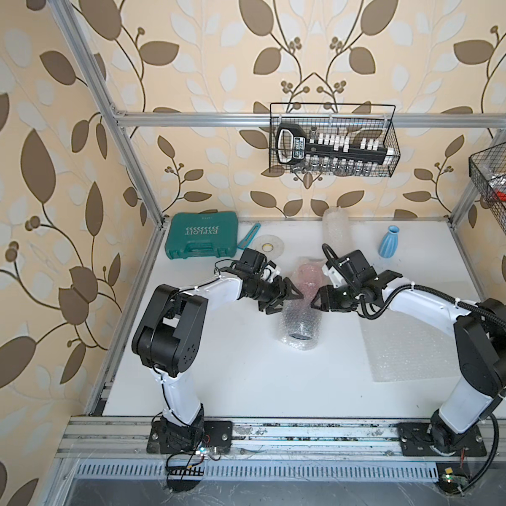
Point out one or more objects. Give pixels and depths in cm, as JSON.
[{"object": "black socket bit holder", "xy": [294, 144], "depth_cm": 85.8}, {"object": "aluminium front rail", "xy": [78, 437], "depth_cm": 77.1}, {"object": "red item in basket", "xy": [505, 197], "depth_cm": 82.9}, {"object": "green plastic tool case", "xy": [215, 232], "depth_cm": 111.9}]
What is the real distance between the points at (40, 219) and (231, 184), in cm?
59.3
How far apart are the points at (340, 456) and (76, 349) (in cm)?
71.6
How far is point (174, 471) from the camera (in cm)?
74.0
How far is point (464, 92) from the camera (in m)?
0.886
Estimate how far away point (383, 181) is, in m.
1.127
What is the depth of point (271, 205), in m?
1.219
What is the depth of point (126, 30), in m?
0.777
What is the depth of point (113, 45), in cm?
80.4
